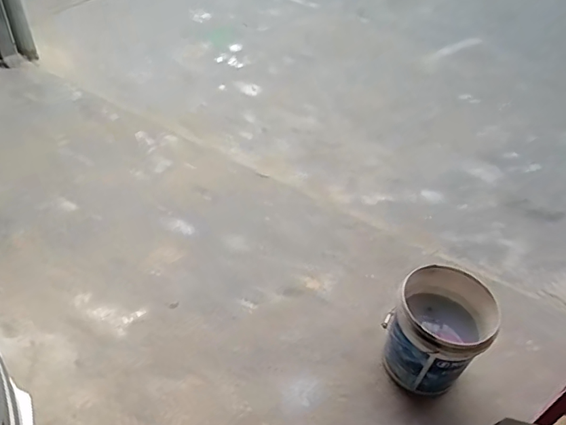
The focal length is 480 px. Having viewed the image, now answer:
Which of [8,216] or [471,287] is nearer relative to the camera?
[471,287]

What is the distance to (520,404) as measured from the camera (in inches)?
61.77

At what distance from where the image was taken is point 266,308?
70.24 inches

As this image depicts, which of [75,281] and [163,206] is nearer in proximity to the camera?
[75,281]

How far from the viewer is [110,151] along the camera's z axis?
6.948ft

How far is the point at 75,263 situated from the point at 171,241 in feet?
1.227

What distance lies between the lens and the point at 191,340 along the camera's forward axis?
1.644 metres

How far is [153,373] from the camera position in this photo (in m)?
1.558

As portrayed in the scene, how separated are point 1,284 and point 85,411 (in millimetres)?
626

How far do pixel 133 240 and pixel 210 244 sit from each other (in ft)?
1.043

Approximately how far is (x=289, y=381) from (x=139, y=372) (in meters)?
0.486

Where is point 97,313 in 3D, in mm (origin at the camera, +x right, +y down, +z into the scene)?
(-659, 360, 1709)

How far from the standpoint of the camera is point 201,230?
1.978 metres

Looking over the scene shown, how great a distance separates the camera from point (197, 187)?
82.12 inches

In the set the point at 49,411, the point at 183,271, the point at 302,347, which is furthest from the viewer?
the point at 183,271

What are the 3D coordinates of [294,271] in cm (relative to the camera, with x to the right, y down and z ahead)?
(4.6, 22.8, 187.1)

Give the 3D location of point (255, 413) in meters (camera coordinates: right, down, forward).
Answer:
(-0.086, 0.631, 1.507)

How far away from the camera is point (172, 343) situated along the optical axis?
1628 millimetres

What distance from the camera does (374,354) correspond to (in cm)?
165.0

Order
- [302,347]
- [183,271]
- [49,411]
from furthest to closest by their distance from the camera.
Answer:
[183,271]
[302,347]
[49,411]

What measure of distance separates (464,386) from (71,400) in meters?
1.236

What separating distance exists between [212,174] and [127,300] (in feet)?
2.161

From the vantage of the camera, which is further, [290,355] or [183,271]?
[183,271]
